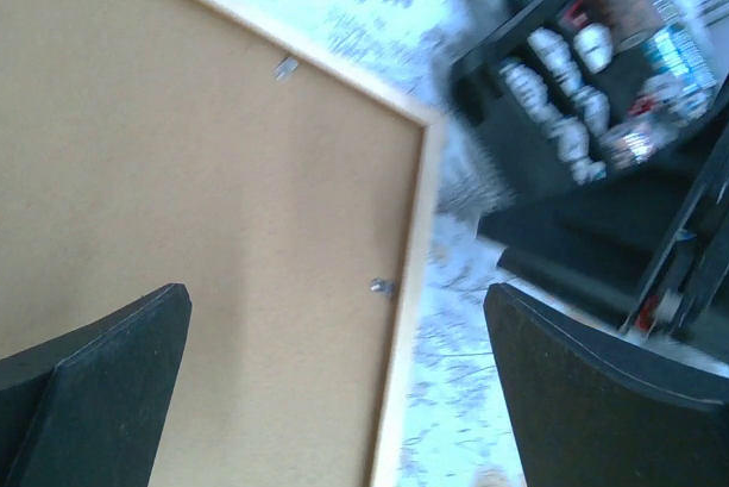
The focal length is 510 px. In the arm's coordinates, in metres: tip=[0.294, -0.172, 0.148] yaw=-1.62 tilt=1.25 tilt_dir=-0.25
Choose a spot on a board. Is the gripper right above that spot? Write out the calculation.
Board: pixel (90, 160)
Where the gripper would land: (202, 333)
Error right in the image ≈ -0.063 m
Error up in the image ≈ 0.079 m
Image right, in the arm's axes = (cos(yaw), sin(yaw)) = (cos(-1.62), sin(-1.62)) = (-0.049, -0.999)
Image up, in the arm's axes = (-sin(yaw), cos(yaw)) = (0.999, -0.049)
Move = error right × image right + error up × image up = -0.063 × (-0.049, -0.999) + 0.079 × (0.999, -0.049) = (0.082, 0.059) m
Goal = tip + move = (0.294, -0.172) + (0.082, 0.059) = (0.376, -0.113) m
Distance to move = √(0.082² + 0.059²) = 0.101 m
Lined up (within 0.02 m)? 0.101 ≥ 0.02, so no
